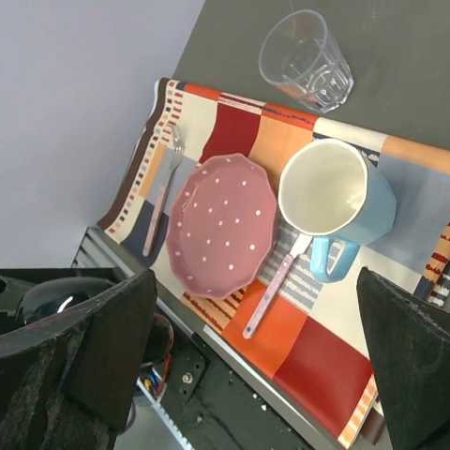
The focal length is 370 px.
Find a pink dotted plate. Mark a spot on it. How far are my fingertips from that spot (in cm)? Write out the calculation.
Where the fingertips would meet: at (256, 278), depth: about 14.9 cm
Pink dotted plate: at (223, 215), depth: about 50.2 cm
Forward = object depth - fingertip depth = 50.2 - 14.9 = 35.3 cm
Right of the fingertips: about -5.4 cm
Down from the fingertips: about -3.8 cm
Straight-line distance = sqrt(forward^2 + right^2 + down^2) = sqrt(35.3^2 + (-5.4)^2 + (-3.8)^2) = 35.9 cm
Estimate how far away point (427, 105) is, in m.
0.376
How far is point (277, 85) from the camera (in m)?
0.393
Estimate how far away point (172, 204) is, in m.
0.583
